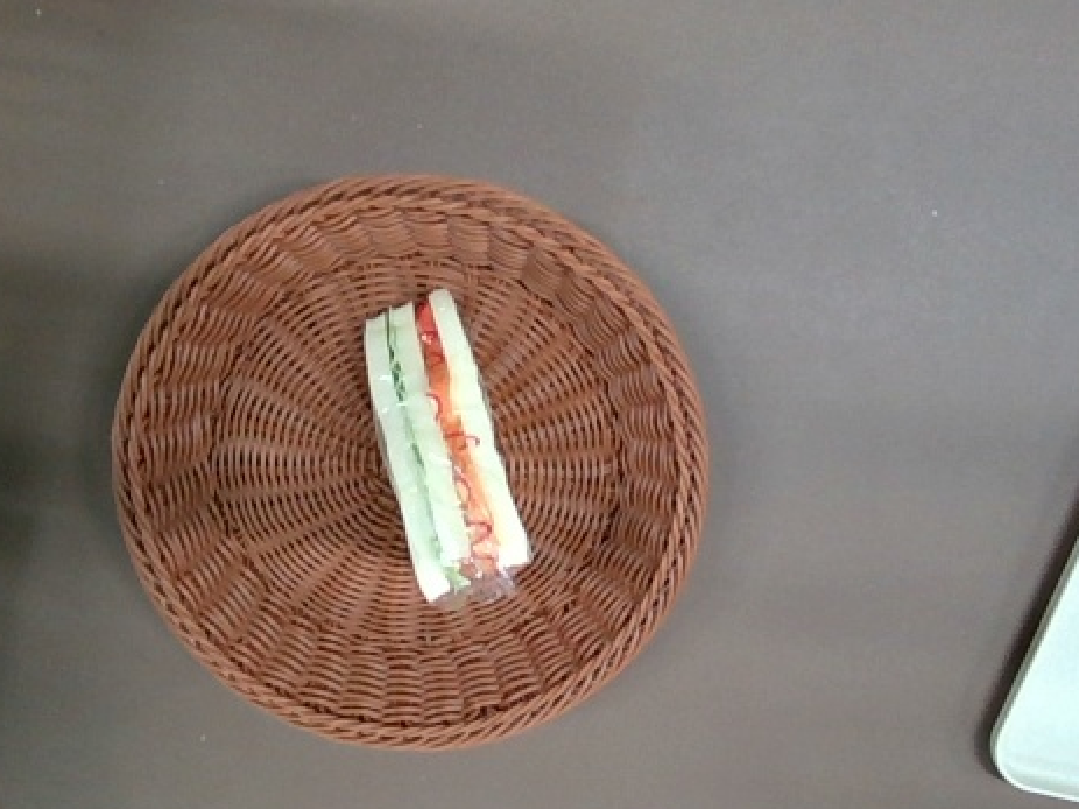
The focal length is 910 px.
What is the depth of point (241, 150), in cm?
45.9
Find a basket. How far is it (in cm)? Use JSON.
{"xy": [252, 488], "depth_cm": 48.8}
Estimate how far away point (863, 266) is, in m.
0.48
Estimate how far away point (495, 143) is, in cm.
46.1
